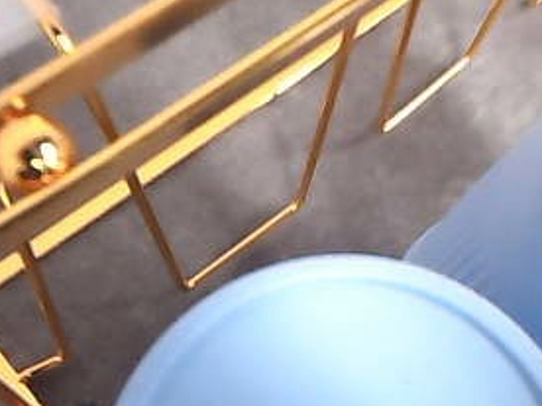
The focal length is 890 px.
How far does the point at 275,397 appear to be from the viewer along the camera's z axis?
101 mm

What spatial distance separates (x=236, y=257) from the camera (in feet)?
0.92

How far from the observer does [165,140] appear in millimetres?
103

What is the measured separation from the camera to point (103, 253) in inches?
11.03

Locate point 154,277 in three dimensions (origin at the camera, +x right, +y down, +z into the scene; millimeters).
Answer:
(-36, 23, 278)

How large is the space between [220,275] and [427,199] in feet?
0.24

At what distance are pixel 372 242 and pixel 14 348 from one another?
0.11 m

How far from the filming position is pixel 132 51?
10.7 cm

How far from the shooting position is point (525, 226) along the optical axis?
145mm

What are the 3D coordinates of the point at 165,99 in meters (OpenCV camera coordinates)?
(-0.035, -0.035, 0.301)

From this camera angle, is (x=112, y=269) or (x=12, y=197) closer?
(x=12, y=197)

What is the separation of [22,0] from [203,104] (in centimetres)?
5.6

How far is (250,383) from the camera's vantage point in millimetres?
101

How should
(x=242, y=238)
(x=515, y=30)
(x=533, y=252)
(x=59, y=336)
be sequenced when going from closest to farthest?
1. (x=533, y=252)
2. (x=59, y=336)
3. (x=242, y=238)
4. (x=515, y=30)

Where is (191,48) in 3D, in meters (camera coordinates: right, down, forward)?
(-0.027, -0.053, 0.309)

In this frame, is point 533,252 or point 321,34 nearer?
point 321,34

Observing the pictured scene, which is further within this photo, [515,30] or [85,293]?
[515,30]

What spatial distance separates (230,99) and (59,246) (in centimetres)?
18.6

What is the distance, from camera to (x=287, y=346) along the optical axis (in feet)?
0.34

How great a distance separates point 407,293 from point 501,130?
209 millimetres

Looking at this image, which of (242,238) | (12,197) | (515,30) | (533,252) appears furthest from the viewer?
(515,30)

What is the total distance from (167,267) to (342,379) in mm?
181

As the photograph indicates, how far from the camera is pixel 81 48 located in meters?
0.10
